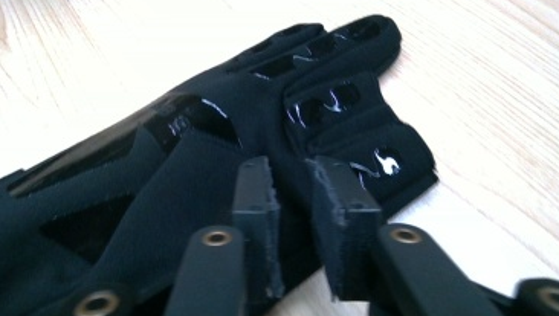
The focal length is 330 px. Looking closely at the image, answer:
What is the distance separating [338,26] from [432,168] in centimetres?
8.9

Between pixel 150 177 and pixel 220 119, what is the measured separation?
3.3 cm

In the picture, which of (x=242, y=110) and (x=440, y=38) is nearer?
(x=242, y=110)

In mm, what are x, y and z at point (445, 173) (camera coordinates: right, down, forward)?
(67, 6, 138)

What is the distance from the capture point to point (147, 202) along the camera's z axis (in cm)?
9.1

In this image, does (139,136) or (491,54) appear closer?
(139,136)

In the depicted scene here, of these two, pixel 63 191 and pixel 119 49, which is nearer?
pixel 63 191

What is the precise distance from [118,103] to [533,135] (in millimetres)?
184

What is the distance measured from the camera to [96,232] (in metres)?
0.104

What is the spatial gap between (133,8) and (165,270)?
153 mm

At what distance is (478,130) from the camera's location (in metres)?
0.148

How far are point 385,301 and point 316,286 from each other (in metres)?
0.049

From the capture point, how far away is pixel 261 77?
13.4cm

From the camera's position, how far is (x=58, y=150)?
0.136 m

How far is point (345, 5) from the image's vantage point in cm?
18.1

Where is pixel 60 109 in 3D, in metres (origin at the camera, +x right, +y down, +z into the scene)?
(-0.100, -0.022, 0.146)

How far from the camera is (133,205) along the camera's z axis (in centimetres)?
9.4

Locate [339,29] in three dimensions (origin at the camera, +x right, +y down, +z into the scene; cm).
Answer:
(2.8, -6.0, 15.7)

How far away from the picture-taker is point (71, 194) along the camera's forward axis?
10.5 centimetres

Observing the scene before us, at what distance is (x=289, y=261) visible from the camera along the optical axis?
9.5 cm

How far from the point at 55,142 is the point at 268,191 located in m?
0.111

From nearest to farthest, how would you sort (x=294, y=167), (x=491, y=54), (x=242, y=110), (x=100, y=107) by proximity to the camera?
1. (x=294, y=167)
2. (x=242, y=110)
3. (x=100, y=107)
4. (x=491, y=54)

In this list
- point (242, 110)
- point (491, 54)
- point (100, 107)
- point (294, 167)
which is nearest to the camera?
point (294, 167)
